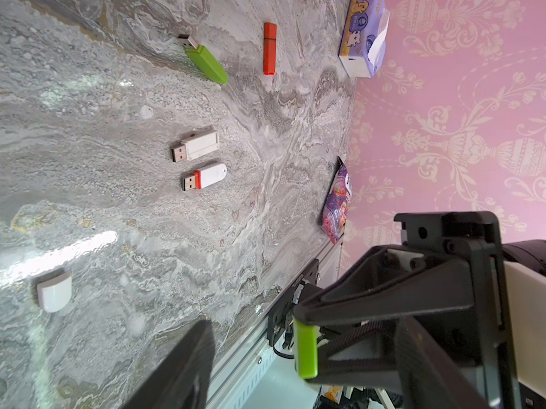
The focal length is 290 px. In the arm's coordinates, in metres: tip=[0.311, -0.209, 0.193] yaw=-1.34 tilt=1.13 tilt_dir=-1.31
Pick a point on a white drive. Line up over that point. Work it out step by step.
White drive: pixel (197, 146)
Spot straight below the gripper: (18, 201)
Offset right in the picture ≈ 0.127 m
Offset up in the picture ≈ -0.011 m (measured in the arm's xy plane; from this camera angle, the point appears above the landing spot)
Picture right, in the arm's axes = (cos(yaw), sin(yaw)) = (cos(-1.34), sin(-1.34)) = (0.229, -0.973)
Picture up, in the arm's axes = (-sin(yaw), cos(yaw)) = (0.973, 0.229)
Move = offset right * picture right + offset up * picture up = 0.127 * (0.229, -0.973) + (-0.011) * (0.973, 0.229) = (0.018, -0.126) m
Target = tip + move = (0.311, -0.209) + (0.018, -0.126) = (0.329, -0.335) m
Length of the move = sqrt(0.018^2 + (-0.126)^2) = 0.127 m
Lined up before the move (within 0.02 m)? 0.127 >= 0.02, so no
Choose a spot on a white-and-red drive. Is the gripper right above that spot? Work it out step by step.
White-and-red drive: pixel (206, 176)
Spot straight below the gripper: (18, 201)
Offset right in the picture ≈ 0.133 m
Offset up in the picture ≈ -0.043 m (measured in the arm's xy plane; from this camera angle, the point appears above the landing spot)
Picture right, in the arm's axes = (cos(yaw), sin(yaw)) = (cos(-1.34), sin(-1.34)) = (0.229, -0.973)
Picture up, in the arm's axes = (-sin(yaw), cos(yaw)) = (0.973, 0.229)
Move = offset right * picture right + offset up * picture up = 0.133 * (0.229, -0.973) + (-0.043) * (0.973, 0.229) = (-0.011, -0.139) m
Target = tip + move = (0.311, -0.209) + (-0.011, -0.139) = (0.300, -0.348) m
Length of the move = sqrt((-0.011)^2 + (-0.139)^2) = 0.139 m
Lined up (within 0.02 m)? 0.139 >= 0.02, so no
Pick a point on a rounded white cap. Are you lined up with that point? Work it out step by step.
Rounded white cap: pixel (53, 292)
Spot straight below the gripper: (18, 201)
Offset right in the picture ≈ -0.005 m (measured in the arm's xy plane; from this camera angle, the point appears right of the landing spot)
Offset up in the picture ≈ -0.057 m
Picture right, in the arm's axes = (cos(yaw), sin(yaw)) = (cos(-1.34), sin(-1.34)) = (0.229, -0.973)
Picture up, in the arm's axes = (-sin(yaw), cos(yaw)) = (0.973, 0.229)
Move = offset right * picture right + offset up * picture up = -0.005 * (0.229, -0.973) + (-0.057) * (0.973, 0.229) = (-0.057, -0.008) m
Target = tip + move = (0.311, -0.209) + (-0.057, -0.008) = (0.254, -0.217) m
Length of the move = sqrt((-0.057)^2 + (-0.008)^2) = 0.058 m
Lined up (within 0.02 m)? 0.058 >= 0.02, so no
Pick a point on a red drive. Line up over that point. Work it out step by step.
Red drive: pixel (269, 47)
Spot straight below the gripper: (18, 201)
Offset right in the picture ≈ 0.259 m
Offset up in the picture ≈ 0.059 m
Picture right, in the arm's axes = (cos(yaw), sin(yaw)) = (cos(-1.34), sin(-1.34)) = (0.229, -0.973)
Picture up, in the arm's axes = (-sin(yaw), cos(yaw)) = (0.973, 0.229)
Move = offset right * picture right + offset up * picture up = 0.259 * (0.229, -0.973) + 0.059 * (0.973, 0.229) = (0.117, -0.238) m
Target = tip + move = (0.311, -0.209) + (0.117, -0.238) = (0.428, -0.447) m
Length of the move = sqrt(0.117^2 + (-0.238)^2) = 0.265 m
Lined up before the move (within 0.02 m)? 0.265 >= 0.02, so no
